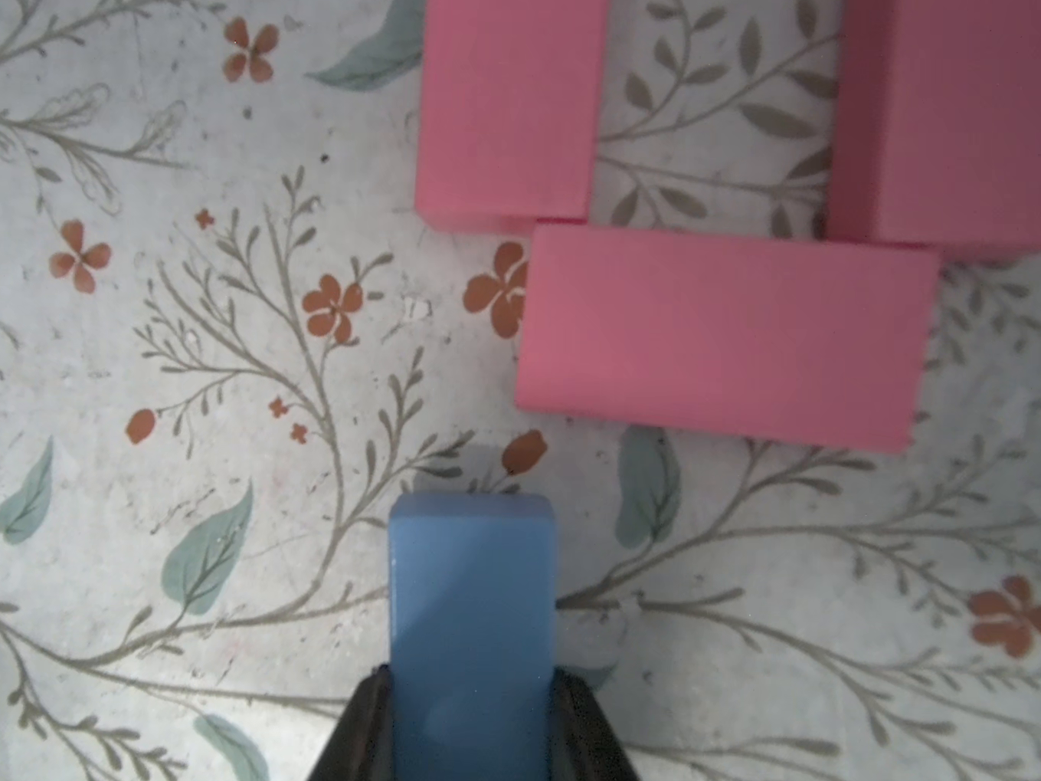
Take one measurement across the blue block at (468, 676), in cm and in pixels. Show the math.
Real span ≈ 2.7 cm
Opposite edges: (392, 675), (551, 679)
Span in the image = sqrt((551 - 392)^2 + (679 - 675)^2) = 159 px
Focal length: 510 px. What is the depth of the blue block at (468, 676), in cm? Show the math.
Depth = focal length * real span / span in the image = 510 * 2.7 / 159 = 8.7 cm
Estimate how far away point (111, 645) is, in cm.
11.8
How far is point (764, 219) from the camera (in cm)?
9.1
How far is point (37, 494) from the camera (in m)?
0.12
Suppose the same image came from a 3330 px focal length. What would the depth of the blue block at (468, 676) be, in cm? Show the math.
Depth = focal length * real span / span in the image = 3330 * 2.7 / 159 = 56.5 cm
